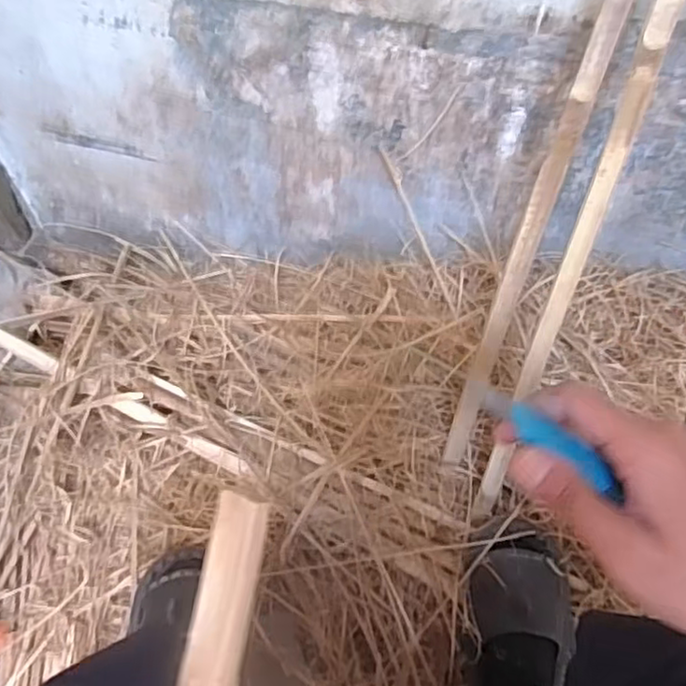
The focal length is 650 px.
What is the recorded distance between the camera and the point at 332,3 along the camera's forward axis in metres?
0.73

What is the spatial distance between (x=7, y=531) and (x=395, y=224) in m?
0.71

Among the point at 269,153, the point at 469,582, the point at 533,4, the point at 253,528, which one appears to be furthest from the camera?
the point at 269,153

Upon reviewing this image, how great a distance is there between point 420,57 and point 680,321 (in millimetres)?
474

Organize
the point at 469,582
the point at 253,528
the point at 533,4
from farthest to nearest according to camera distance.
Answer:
the point at 469,582
the point at 533,4
the point at 253,528

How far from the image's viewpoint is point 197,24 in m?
0.80

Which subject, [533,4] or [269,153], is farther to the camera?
[269,153]

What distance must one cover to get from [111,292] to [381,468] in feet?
1.78

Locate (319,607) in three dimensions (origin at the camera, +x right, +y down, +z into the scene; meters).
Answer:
(-0.030, 0.347, 0.868)

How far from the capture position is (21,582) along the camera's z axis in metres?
0.94

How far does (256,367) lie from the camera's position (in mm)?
1033

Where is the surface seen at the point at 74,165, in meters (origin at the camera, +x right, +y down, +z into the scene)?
(-0.437, -0.292, 1.083)

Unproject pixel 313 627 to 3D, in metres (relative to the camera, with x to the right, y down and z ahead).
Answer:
(-0.036, 0.366, 0.853)

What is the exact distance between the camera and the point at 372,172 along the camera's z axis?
0.92 meters

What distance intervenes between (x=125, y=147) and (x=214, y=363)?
357 millimetres

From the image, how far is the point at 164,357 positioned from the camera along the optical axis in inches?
39.75

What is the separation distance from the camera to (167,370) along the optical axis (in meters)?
1.01

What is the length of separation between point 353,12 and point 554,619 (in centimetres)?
73.7

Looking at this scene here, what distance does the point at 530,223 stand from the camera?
0.71m

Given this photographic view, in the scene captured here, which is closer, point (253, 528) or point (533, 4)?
point (253, 528)

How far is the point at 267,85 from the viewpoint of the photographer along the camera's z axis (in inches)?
33.12

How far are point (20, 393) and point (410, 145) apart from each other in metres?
0.73
